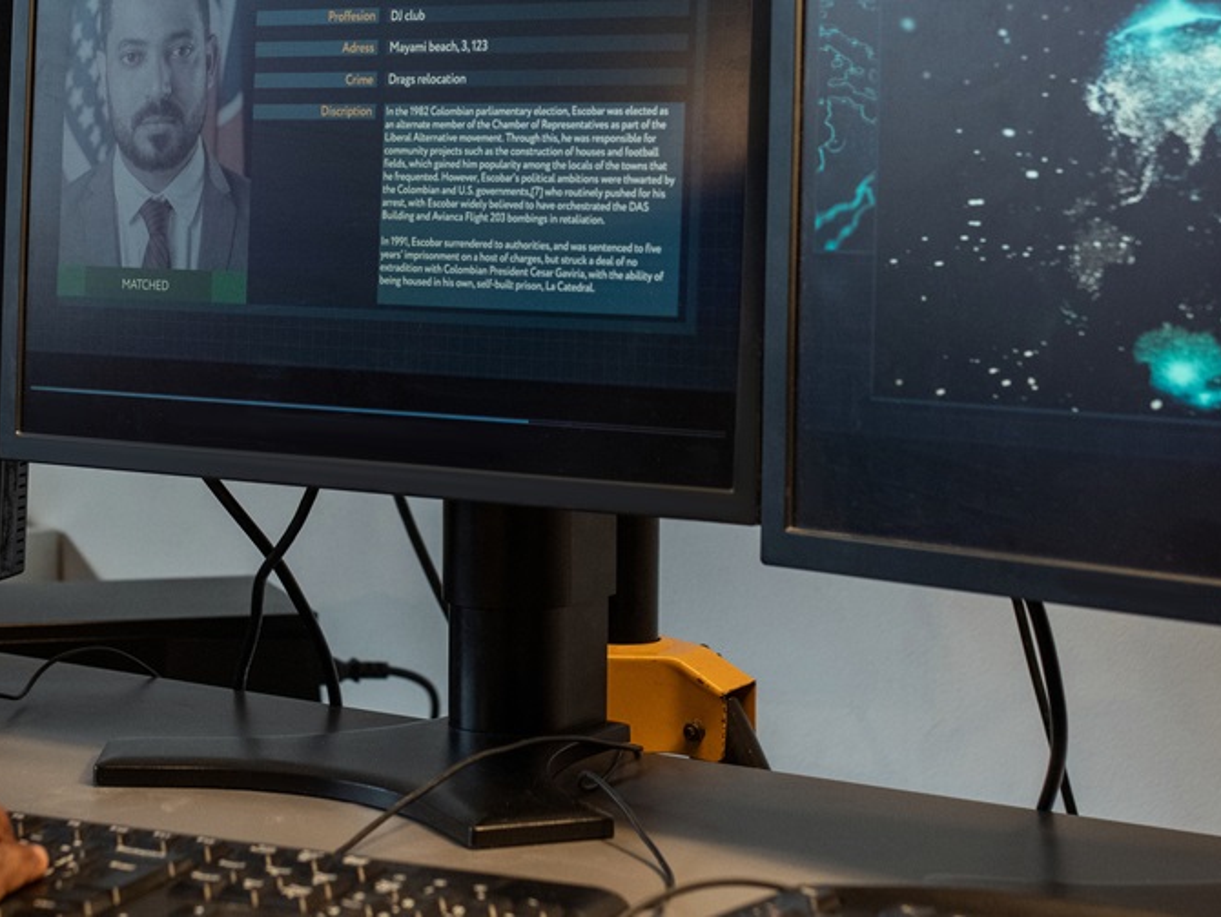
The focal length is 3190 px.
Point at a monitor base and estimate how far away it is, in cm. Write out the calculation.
Position in the image: (392, 775)
Edges: (101, 757), (620, 757)
Size in the image = 620 − 101 = 519 px
Physical size ≈ 28.0 cm
Depth = focal length × physical size / size in the image = 3190 × 28.0 / 519 = 172.1 cm
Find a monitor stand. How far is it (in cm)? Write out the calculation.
Position in the image: (492, 697)
Edges: (95, 784), (609, 620)
Size in the image = √((609 − 95)² + (784 − 620)²) = 540 px
Physical size ≈ 30.0 cm
Depth = focal length × physical size / size in the image = 3190 × 30.0 / 540 = 177.2 cm
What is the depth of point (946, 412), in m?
1.51
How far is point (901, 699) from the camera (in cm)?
254.3
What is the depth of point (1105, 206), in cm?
145.7
